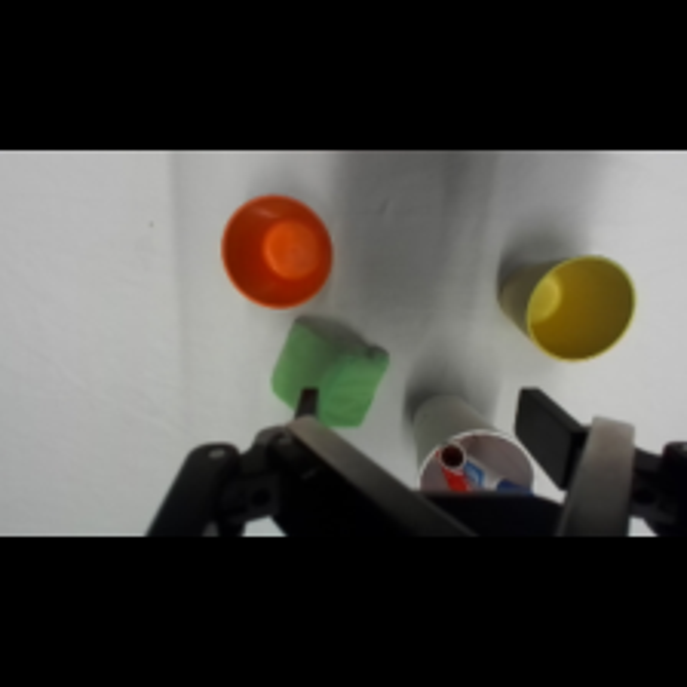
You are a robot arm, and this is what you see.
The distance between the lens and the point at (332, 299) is 35 cm.
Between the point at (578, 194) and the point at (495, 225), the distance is 7 cm.
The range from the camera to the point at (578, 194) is 33 cm.
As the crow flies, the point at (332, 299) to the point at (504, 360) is 18 cm.
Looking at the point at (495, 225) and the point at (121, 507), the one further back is the point at (121, 507).
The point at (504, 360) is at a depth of 37 cm.
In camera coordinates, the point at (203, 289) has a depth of 35 cm.
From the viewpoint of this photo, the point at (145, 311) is 36 cm away.
